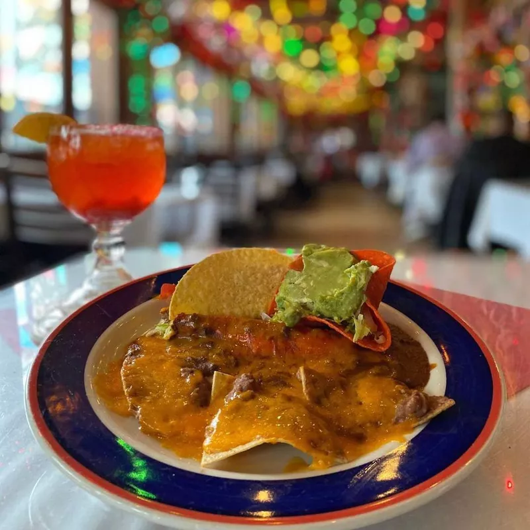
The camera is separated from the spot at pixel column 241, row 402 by 19.2 in.
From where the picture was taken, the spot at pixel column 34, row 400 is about 18.5 in away.
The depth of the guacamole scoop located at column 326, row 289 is 22.1 in.
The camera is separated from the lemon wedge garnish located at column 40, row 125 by 28.9 in.
